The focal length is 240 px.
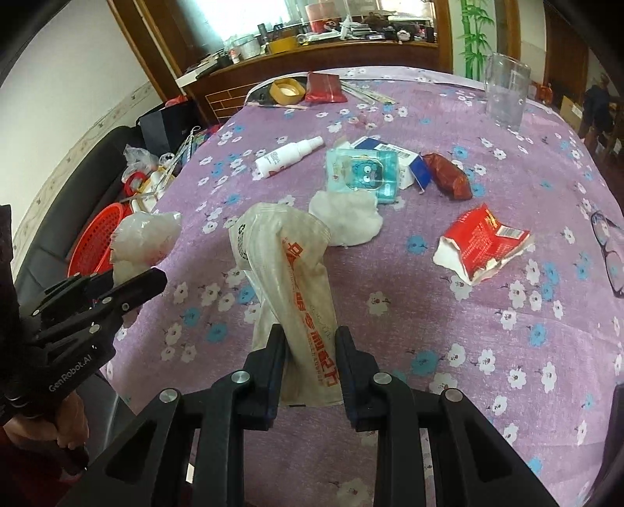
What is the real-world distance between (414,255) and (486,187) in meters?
0.157

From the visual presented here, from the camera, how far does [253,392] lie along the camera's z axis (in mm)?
71

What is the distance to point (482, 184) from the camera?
22.9 centimetres

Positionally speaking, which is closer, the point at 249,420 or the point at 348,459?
the point at 249,420

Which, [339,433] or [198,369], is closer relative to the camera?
[339,433]

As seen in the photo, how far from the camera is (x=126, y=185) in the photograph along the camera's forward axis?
2.870 ft

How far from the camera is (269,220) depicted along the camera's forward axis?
0.383ft

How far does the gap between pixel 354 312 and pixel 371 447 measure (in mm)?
113

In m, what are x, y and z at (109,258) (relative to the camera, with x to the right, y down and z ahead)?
(-0.334, -0.018, 0.299)

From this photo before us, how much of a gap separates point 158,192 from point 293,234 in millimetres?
971

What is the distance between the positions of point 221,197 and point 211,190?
0.129 ft

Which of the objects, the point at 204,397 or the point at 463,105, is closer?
the point at 204,397

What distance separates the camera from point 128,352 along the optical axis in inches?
8.84

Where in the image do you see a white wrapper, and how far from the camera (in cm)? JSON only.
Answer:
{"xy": [291, 273], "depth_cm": 10.8}

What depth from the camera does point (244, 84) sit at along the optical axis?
78.4cm

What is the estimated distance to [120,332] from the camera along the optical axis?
0.241m

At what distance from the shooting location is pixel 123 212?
33.7 centimetres

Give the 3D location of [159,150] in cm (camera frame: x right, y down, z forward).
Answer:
(-78.6, -62.8, 96.9)
